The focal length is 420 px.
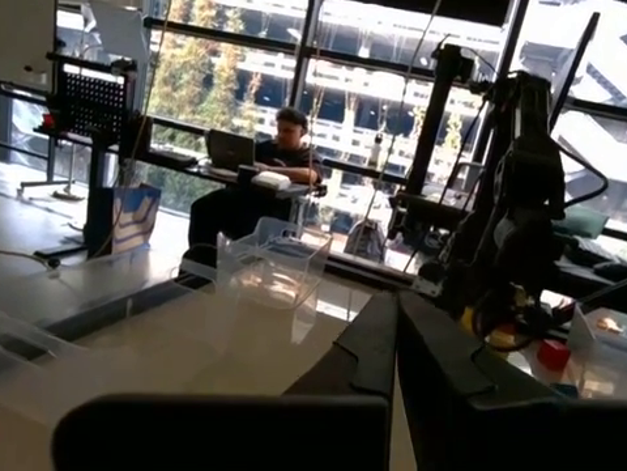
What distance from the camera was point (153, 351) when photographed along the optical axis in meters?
0.443

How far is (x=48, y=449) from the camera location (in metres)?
0.307

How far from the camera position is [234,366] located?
445 mm

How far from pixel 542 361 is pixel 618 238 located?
2.930m

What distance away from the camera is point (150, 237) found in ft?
10.188

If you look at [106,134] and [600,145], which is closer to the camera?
[106,134]

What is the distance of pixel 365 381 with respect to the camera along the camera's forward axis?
61mm

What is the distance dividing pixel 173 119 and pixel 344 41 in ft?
5.082

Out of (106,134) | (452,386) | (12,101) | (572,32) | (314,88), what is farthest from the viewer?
(12,101)

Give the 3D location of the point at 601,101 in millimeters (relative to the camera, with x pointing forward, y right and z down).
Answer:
(2764, 1985, -924)

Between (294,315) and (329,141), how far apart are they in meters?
2.854

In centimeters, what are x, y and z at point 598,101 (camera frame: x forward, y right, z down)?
(277.0, 197.0, -92.5)

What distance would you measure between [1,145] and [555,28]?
457.1 centimetres

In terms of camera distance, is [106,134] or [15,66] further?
[15,66]

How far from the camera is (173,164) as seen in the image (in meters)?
2.218

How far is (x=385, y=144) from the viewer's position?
125.74 inches

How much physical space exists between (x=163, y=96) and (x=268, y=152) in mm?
1663

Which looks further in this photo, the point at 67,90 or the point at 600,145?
the point at 600,145

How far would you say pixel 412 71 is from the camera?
304.4 cm

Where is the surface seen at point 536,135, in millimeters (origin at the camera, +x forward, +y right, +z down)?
(535, 293, -131)

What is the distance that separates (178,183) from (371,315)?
324.1 centimetres

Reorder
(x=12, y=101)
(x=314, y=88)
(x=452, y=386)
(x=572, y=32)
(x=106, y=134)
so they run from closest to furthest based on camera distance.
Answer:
(x=452, y=386)
(x=106, y=134)
(x=572, y=32)
(x=314, y=88)
(x=12, y=101)

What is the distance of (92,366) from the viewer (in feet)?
0.972
